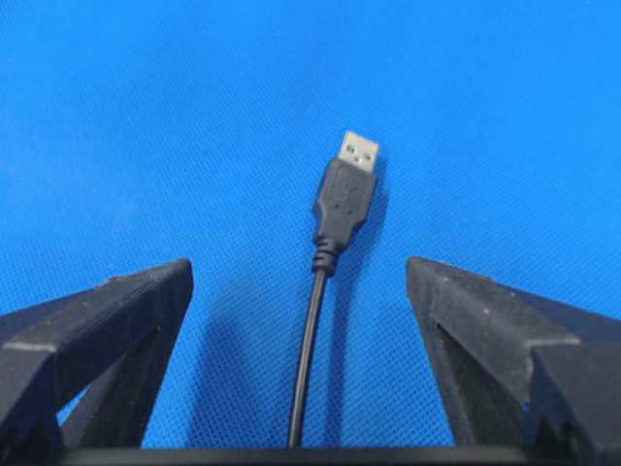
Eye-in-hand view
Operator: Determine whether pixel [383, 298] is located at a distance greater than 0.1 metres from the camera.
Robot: yep
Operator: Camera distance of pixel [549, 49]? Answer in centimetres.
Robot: roughly 22.1 centimetres
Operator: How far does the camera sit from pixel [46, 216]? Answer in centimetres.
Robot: roughly 19.7 centimetres
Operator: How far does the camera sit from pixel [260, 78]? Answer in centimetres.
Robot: roughly 22.1 centimetres
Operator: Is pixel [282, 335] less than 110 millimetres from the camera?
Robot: nope
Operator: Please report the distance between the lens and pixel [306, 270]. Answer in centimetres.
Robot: roughly 18.6 centimetres
